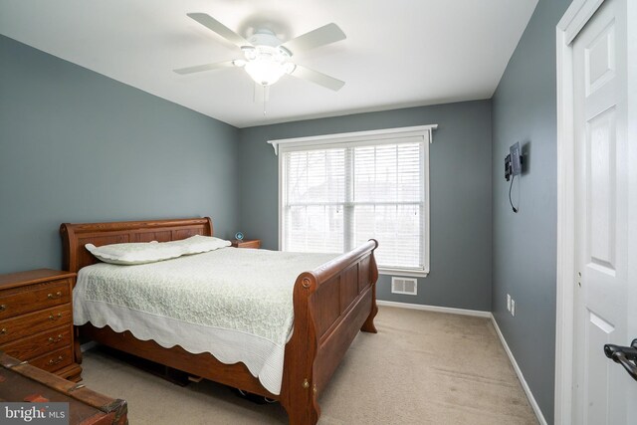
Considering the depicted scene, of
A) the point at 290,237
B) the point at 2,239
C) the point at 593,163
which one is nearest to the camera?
the point at 593,163

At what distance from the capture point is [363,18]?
1.96m

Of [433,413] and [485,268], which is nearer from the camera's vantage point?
[433,413]

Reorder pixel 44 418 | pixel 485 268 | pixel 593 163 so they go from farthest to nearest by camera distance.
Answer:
pixel 485 268
pixel 593 163
pixel 44 418

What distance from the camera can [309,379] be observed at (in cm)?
152

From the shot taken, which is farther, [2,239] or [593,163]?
[2,239]

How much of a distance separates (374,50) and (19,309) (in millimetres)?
3180

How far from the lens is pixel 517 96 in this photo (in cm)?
228

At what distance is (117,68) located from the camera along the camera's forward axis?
2652mm

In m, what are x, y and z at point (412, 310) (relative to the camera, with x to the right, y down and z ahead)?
(1.22, 1.26, 3.67)

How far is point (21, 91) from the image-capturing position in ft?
7.37

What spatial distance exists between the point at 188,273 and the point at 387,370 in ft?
5.75

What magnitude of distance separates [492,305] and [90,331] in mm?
4041

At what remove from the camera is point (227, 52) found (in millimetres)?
2406

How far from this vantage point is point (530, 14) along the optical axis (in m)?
1.91

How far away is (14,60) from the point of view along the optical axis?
2.21m

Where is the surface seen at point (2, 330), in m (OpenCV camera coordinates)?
(-1.97, 0.74, 1.77)

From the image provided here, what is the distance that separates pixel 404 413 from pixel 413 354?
79 cm

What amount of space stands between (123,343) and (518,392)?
9.54 ft

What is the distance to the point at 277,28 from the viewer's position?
204 cm

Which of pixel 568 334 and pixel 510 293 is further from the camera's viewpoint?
pixel 510 293

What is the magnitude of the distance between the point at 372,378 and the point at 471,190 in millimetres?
2464

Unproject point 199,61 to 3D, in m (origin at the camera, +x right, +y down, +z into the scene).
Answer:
(-1.07, -1.36, 2.54)
